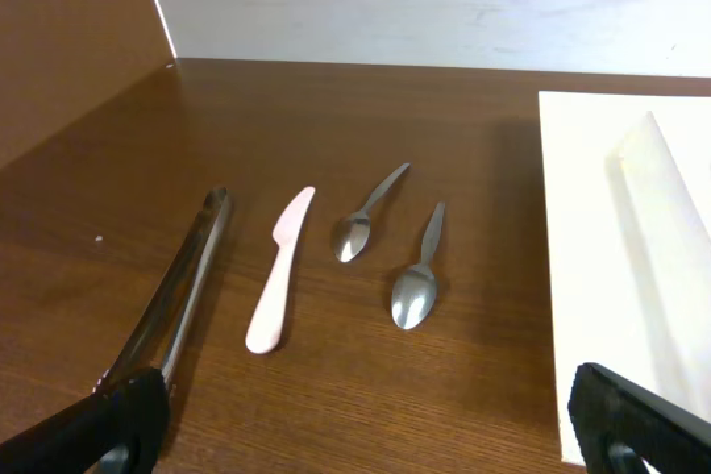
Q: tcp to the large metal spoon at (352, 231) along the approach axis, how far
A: Roughly 22.4 centimetres.
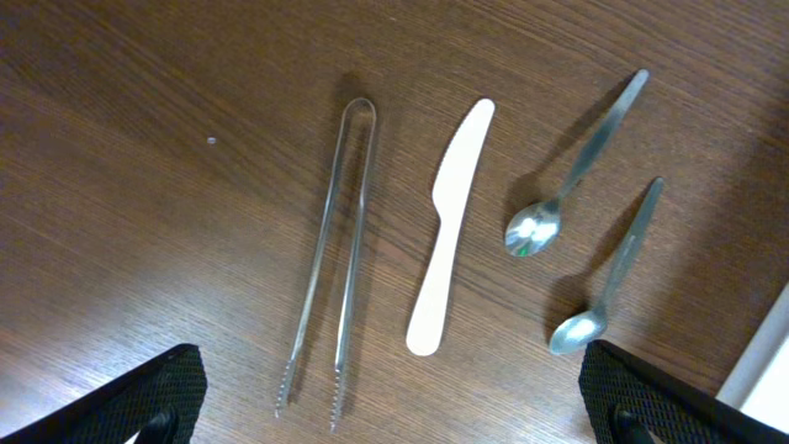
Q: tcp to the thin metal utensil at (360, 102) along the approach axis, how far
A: Roughly 20.1 centimetres.
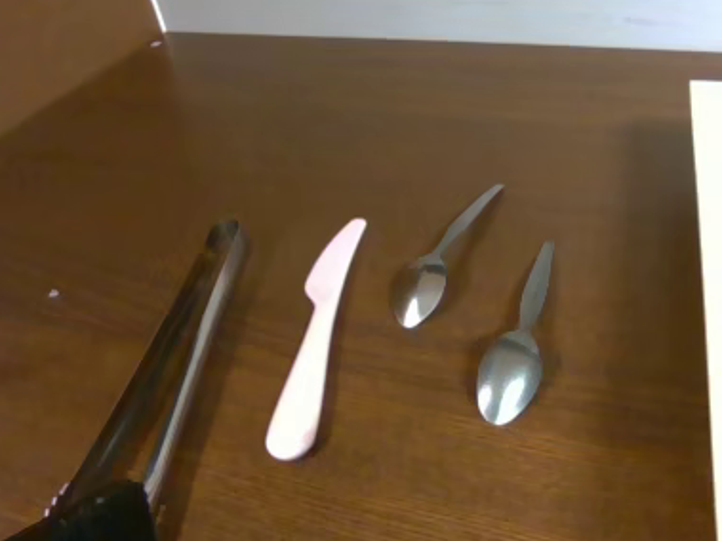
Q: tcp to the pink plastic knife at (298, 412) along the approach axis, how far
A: Roughly 15.4 centimetres.
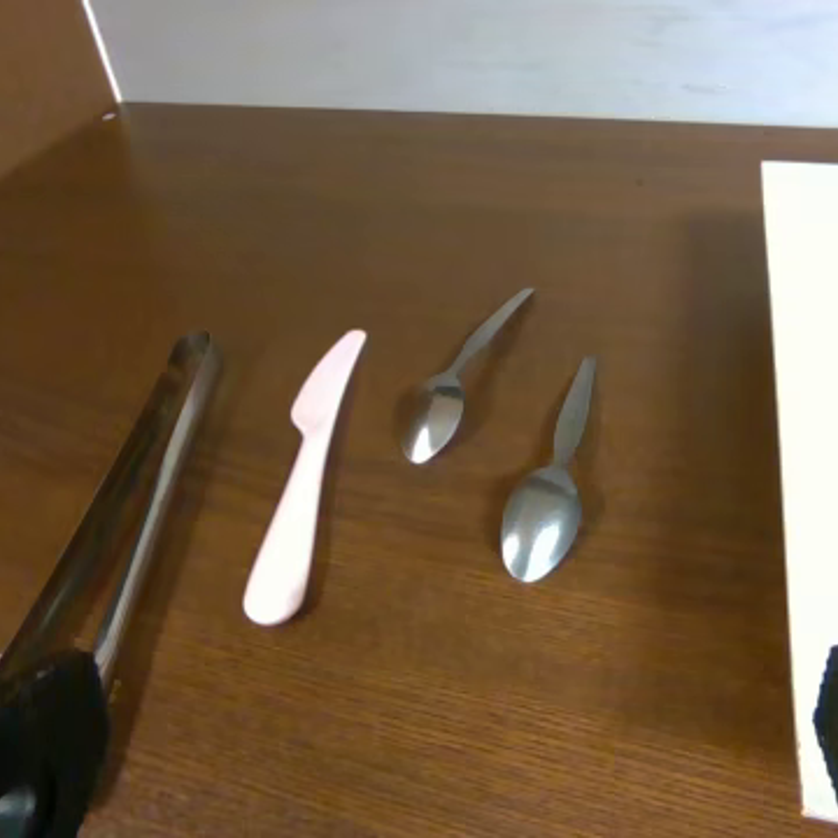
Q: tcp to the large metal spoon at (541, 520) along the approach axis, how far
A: Roughly 15.9 centimetres.
